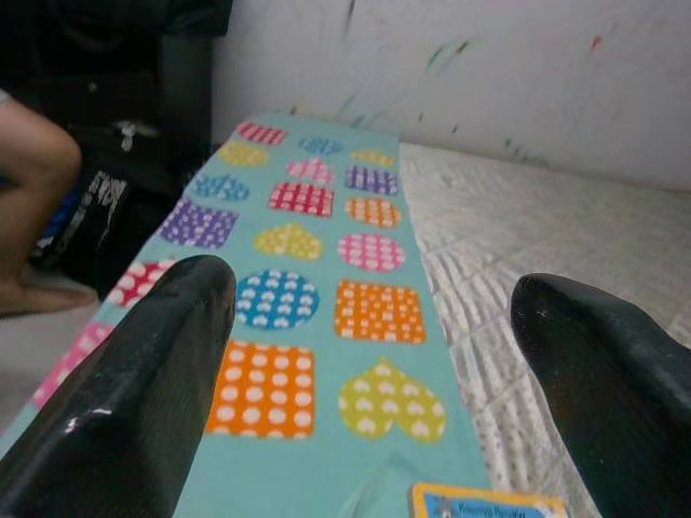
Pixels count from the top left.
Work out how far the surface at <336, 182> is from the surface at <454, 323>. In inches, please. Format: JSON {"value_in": 19.6}
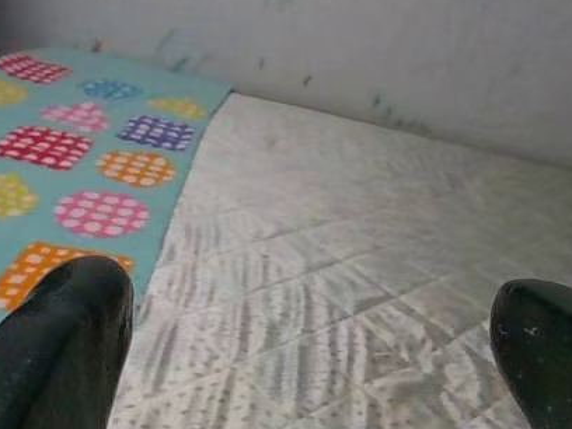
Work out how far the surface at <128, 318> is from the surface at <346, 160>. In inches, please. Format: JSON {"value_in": 44.2}
